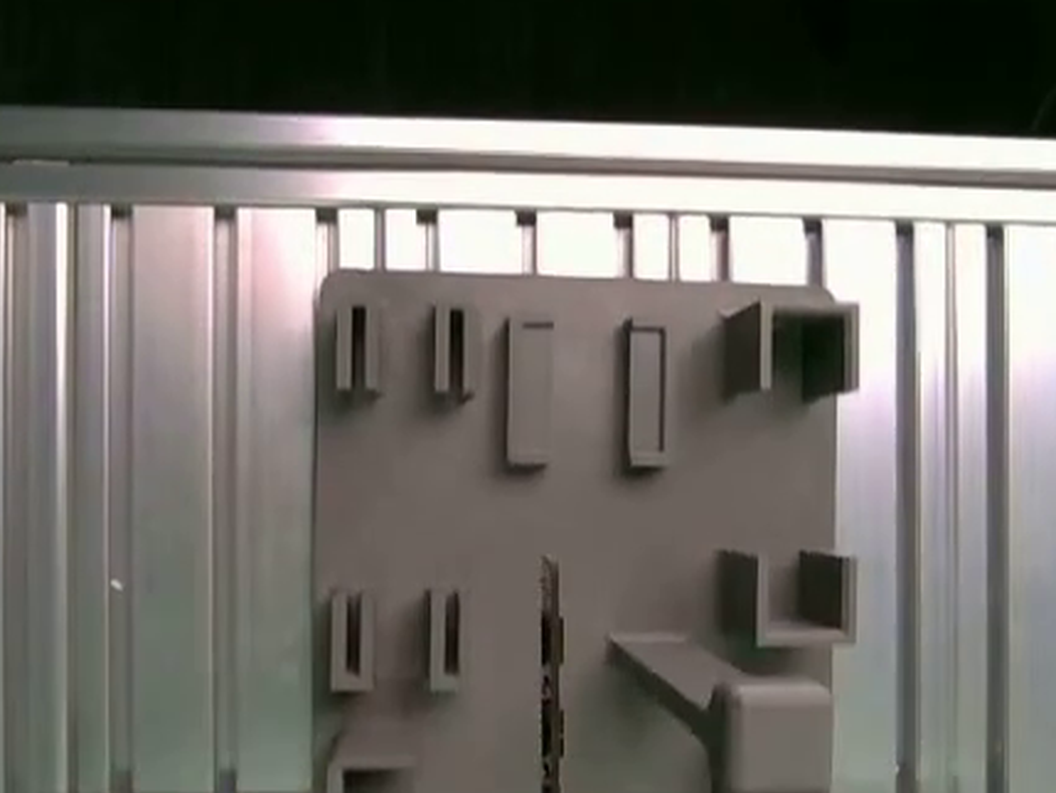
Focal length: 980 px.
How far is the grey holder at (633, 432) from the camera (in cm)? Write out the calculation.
Physical size ≈ 19.8 cm
Edge pixels: (316, 555), (835, 555)
Size in the image = 835 - 316 = 519 px
Depth = focal length · physical size / size in the image = 980 · 19.8 / 519 = 37.4 cm
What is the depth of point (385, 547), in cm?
37.9
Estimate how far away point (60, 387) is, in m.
0.374
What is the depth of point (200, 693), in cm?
38.0
